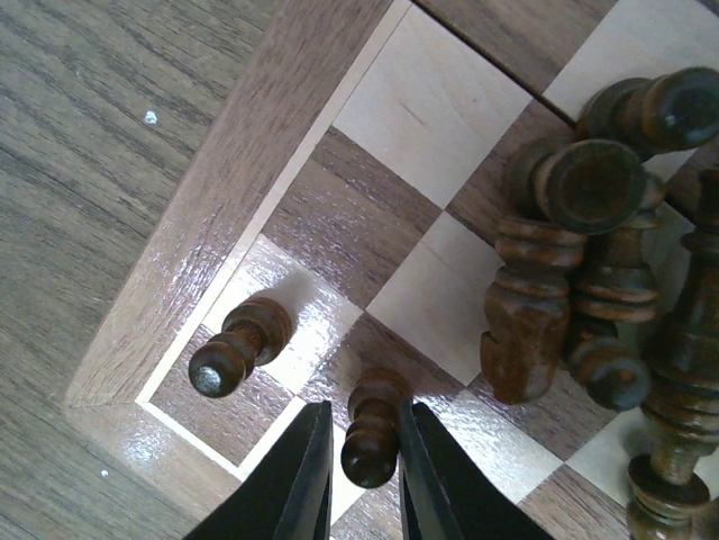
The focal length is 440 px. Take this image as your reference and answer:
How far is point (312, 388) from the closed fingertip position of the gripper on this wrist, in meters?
0.02

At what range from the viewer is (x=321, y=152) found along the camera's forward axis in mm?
97

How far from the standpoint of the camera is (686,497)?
0.293 ft

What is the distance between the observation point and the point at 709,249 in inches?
3.01

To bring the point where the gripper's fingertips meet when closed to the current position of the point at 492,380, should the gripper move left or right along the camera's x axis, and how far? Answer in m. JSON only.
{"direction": "right", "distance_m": 0.027}

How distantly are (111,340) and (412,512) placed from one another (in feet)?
0.29

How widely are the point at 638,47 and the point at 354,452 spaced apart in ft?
0.31

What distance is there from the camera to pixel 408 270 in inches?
3.94

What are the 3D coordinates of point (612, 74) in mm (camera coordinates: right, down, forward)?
(50, -38, 85)

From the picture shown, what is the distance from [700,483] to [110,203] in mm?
169

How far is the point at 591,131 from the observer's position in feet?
0.27

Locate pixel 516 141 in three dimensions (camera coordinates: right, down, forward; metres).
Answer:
(0.033, -0.027, 0.090)

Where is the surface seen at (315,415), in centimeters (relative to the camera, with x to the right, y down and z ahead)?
(-0.8, 2.8, 8.4)

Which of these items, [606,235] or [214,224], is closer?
[606,235]

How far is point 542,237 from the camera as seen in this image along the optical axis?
0.08 m

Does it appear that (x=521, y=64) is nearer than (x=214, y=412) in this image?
Yes

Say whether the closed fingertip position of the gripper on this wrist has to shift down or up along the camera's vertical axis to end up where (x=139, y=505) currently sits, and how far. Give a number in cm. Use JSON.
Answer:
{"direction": "down", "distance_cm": 5.4}

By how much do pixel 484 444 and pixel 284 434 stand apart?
0.06 m

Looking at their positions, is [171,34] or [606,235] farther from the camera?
[171,34]

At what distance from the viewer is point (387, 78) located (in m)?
0.09

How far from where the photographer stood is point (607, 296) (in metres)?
0.08

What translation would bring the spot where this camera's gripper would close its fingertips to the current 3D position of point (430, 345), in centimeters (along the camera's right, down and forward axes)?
(1.6, -1.6, 0.9)

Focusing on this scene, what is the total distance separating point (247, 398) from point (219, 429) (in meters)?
0.01

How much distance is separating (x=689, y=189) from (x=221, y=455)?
0.13 m

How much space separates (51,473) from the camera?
0.17 m
